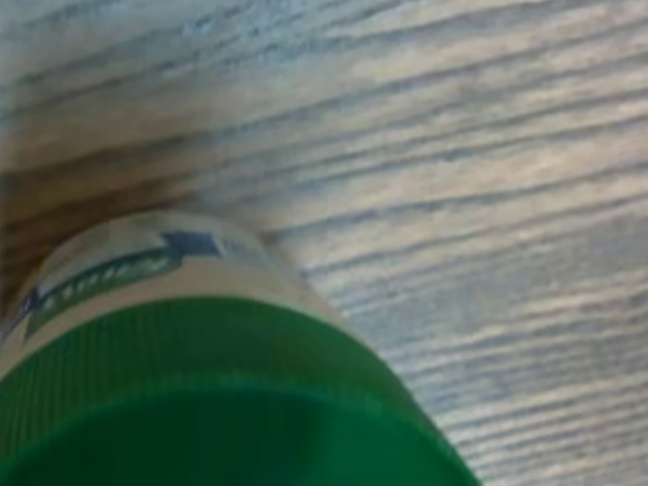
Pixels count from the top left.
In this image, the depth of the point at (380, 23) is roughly 0.151 m.
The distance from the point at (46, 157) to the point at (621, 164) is 0.120 m.
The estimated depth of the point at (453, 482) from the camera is 0.078 m.
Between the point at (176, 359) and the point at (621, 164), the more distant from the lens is the point at (621, 164).
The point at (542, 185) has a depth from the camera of 0.168 m.
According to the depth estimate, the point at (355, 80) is 0.152 m from the camera.
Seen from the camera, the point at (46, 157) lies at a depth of 0.138 m.
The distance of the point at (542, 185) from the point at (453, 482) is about 0.102 m.
